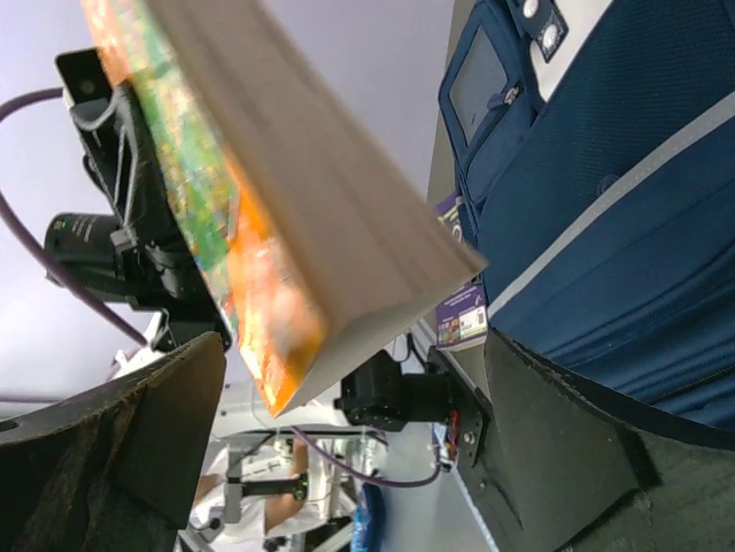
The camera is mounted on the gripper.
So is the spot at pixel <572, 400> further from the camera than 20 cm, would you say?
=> no
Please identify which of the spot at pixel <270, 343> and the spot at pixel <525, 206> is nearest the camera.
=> the spot at pixel <270, 343>
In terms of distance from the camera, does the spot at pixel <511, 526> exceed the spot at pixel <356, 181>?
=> yes
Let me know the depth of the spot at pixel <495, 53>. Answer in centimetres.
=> around 39.1 cm
